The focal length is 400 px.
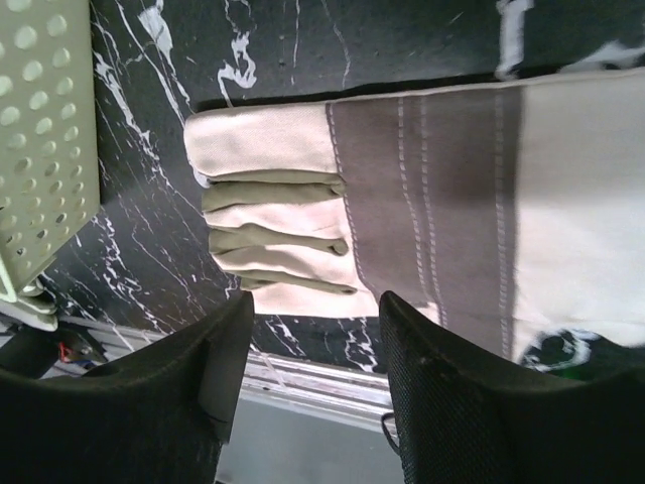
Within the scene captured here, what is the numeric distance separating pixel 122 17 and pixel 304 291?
0.171 m

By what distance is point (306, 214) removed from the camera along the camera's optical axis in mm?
201

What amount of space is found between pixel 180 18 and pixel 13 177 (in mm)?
108

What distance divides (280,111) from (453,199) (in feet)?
0.280

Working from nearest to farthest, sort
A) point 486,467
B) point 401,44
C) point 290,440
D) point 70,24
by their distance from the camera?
point 486,467, point 401,44, point 70,24, point 290,440

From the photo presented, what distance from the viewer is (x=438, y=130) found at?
157 millimetres

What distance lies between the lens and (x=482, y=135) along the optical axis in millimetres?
153

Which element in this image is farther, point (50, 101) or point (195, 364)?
point (50, 101)

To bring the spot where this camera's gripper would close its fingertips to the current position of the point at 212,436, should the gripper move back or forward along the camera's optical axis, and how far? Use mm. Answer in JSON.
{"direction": "back", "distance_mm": 52}

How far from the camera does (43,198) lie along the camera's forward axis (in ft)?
0.701

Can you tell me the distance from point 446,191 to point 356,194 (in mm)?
40

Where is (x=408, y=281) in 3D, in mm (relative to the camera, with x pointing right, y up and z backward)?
(44, -18, -202)

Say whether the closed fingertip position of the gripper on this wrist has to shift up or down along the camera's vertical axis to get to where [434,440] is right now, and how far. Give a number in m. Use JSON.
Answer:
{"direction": "down", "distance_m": 0.021}

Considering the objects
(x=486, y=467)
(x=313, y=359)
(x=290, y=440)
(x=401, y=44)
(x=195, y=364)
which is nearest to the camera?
(x=486, y=467)

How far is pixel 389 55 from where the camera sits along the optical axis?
14.7 cm

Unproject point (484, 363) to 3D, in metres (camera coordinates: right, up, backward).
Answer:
(0.033, -0.024, -0.081)

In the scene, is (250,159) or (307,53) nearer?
(307,53)

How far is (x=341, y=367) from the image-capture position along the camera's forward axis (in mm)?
316

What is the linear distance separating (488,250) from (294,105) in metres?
0.109

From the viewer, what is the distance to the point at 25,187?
195 mm

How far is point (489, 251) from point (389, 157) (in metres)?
0.064

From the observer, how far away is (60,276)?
40.3 centimetres

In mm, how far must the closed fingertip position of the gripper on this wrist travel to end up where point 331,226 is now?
61

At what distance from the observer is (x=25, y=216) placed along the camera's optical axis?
20.6 centimetres

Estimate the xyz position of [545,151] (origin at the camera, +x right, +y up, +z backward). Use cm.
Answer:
(8.4, 3.6, -14.9)

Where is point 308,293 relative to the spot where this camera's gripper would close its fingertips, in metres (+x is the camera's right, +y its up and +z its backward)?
(-0.007, -0.010, -0.100)

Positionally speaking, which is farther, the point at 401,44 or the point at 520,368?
the point at 401,44
